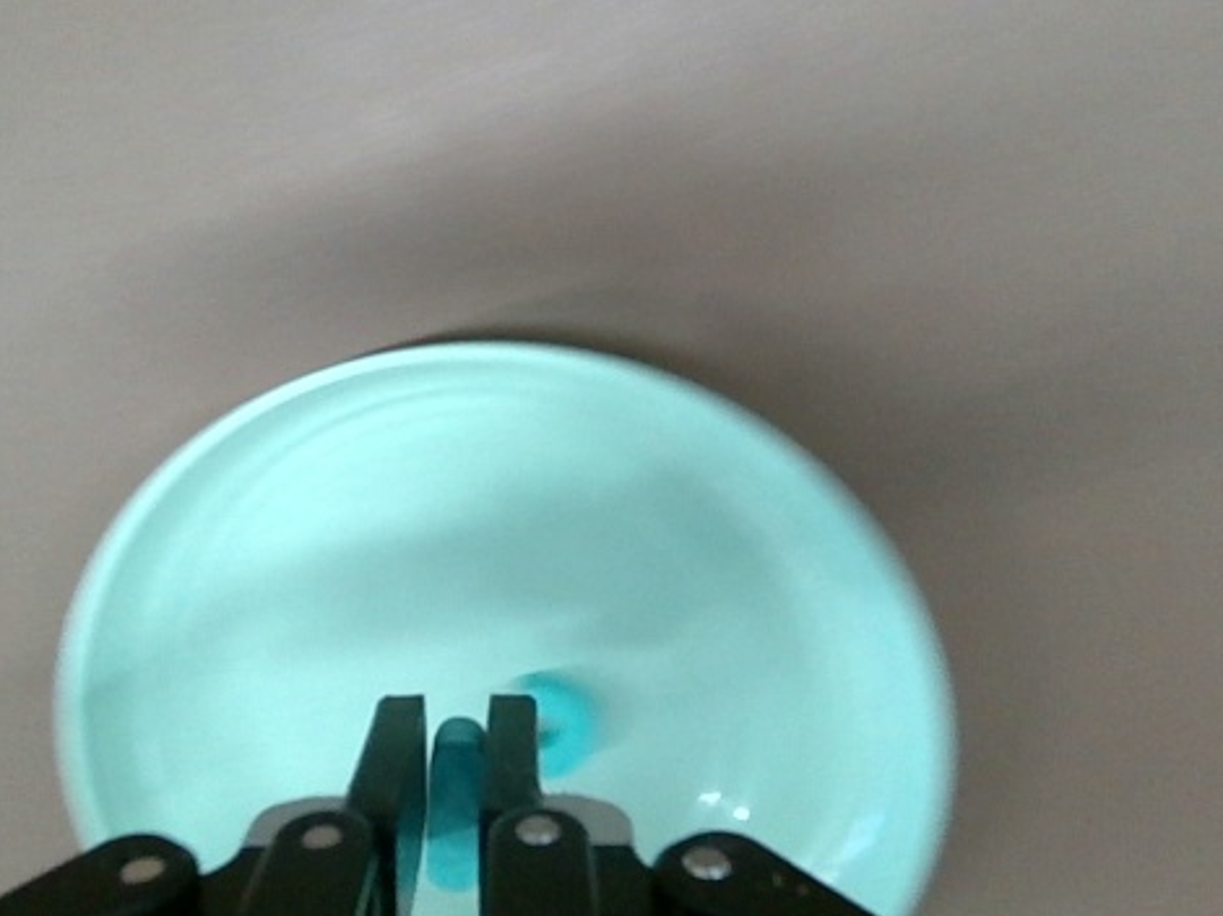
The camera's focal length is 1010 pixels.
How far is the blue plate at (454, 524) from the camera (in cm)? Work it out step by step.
True span ≈ 18.7 cm
Edge pixels: (84, 582), (937, 650)
Apparent span = √((937 - 84)² + (650 - 582)²) = 856 px
Distance from the camera = focal length · true span / apparent span = 1010 · 18.7 / 856 = 22.1 cm
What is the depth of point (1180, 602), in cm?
23.2
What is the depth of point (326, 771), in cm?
24.7
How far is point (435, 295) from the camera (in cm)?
22.4
